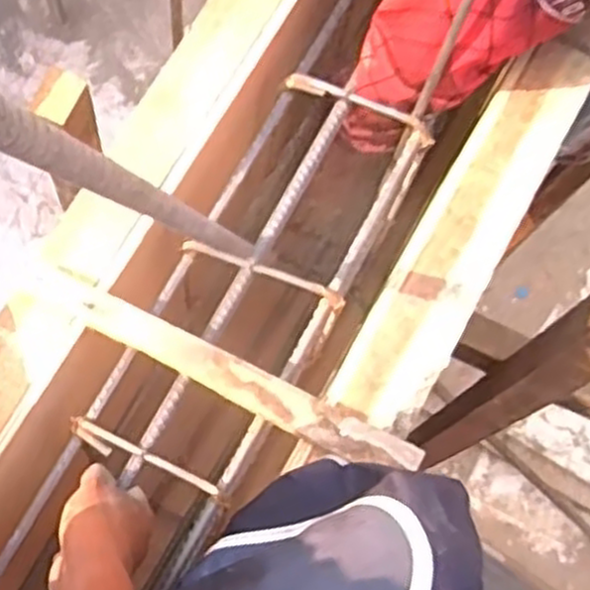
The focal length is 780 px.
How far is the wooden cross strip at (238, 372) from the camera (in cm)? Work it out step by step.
Edges: (30, 281), (416, 469)
Physical size ≈ 33.8 cm
Size in pixels = √((416 - 30)² + (469 - 281)²) = 429 px
Depth = focal length · physical size / size in pixels = 780 · 33.8 / 429 = 61.5 cm
